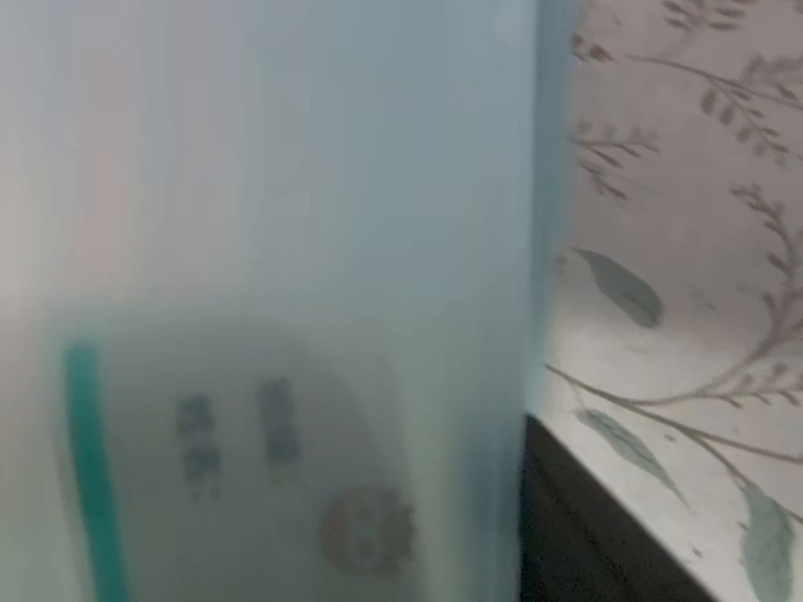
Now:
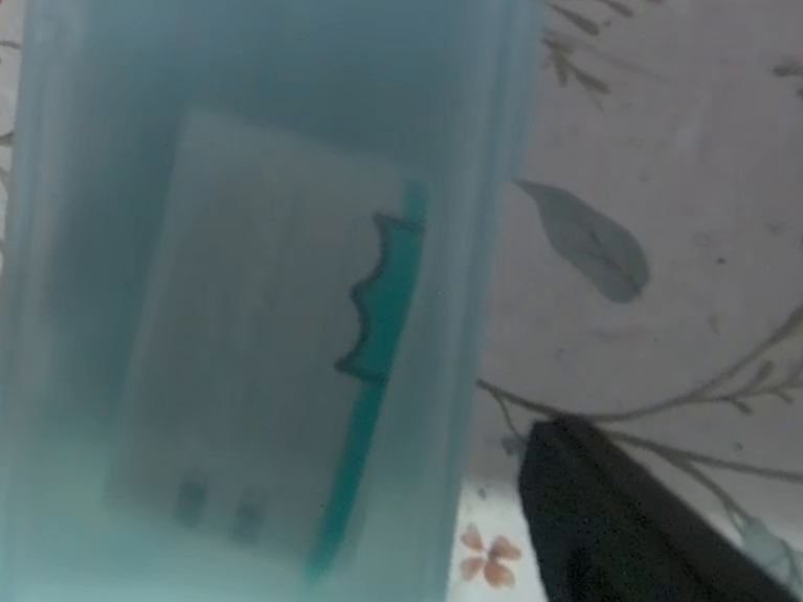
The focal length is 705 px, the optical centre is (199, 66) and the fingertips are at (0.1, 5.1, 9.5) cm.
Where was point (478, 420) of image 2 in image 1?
[553, 397]
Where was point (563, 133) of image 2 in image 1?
[603, 222]
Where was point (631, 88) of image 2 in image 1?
[642, 198]
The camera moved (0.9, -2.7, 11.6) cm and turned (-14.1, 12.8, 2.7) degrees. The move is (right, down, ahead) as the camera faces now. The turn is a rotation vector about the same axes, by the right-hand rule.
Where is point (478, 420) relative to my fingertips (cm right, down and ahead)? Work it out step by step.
In image 1: (553, 397)
Lens distortion: small
With the camera's turn undone = (553, 397) rotated by (14.1, -12.8, -2.7) degrees = (364, 176)
Parallax in y = 176 - 420 = -244 px
Pixels from centre = 176 - 66 = 110 px
Depth = (focal length × move down - pixels from centre × move ahead) / parallax = (705 × (-2.7) - 110 × 11.6) / (-244) = (-1903.5 - 1276) / (-244) = -3179.5 / (-244) = 13.0 cm
Right of the camera ≈ 5.2 cm
Down from the camera ≈ 6.1 cm
From the fingertips = (right, down, depth) - fingertips = (5.2, 6.1, 13.0) - (0.1, 5.1, 9.5) = (5.1, 1.0, 3.5) cm
Between the fingers? no
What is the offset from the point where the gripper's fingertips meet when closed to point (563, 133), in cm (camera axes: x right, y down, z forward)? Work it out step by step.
In image 1: (603, 222)
Lens distortion: small
With the camera's turn undone = (603, 222) rotated by (14.1, -12.8, -2.7) degrees = (411, 26)
Parallax in x = 411 - 563 = -152 px
Pixels from centre = 411 - 199 = 212 px
Depth = (focal length × move right - pixels from centre × move ahead) / parallax = (705 × 0.9 - 212 × 11.6) / (-152) = (634.5 - 2459.2) / (-152) = -1824.7 / (-152) = 12.0 cm
Right of the camera = (x - centre x) × depth / focal length = (563 - 199) × 12.0 / 705 = 6.2 cm
Down from the camera = (y - centre y) × depth / focal length = (133 - 66) × 12.0 / 705 = 1.1 cm
From the fingertips = (right, down, depth) - fingertips = (6.2, 1.1, 12.0) - (0.1, 5.1, 9.5) = (6.1, -4.0, 2.5) cm
Between the fingers? no
